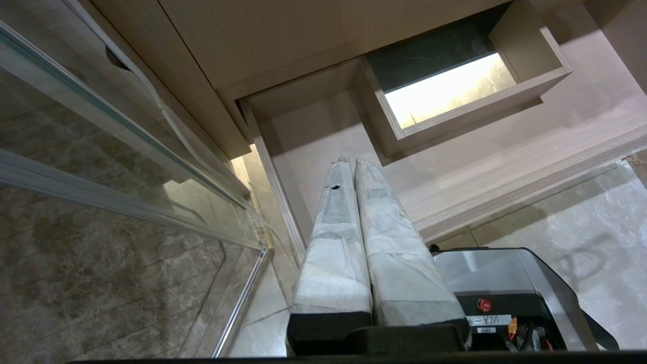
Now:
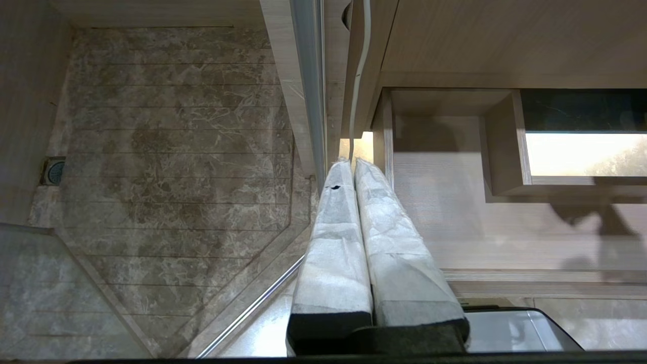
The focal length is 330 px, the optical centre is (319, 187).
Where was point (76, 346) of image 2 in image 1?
out of view
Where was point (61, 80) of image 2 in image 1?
out of view
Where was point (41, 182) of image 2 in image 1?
out of view
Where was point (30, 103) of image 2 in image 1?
out of view
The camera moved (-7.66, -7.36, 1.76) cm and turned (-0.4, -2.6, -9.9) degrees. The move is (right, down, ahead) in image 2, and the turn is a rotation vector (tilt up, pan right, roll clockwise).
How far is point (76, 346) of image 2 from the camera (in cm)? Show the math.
In image 1: out of view, so can't triangulate
Depth by eye ≈ 91.5 cm
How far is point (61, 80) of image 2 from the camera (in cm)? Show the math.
In image 1: out of view, so can't triangulate
Depth by eye ≈ 112.2 cm
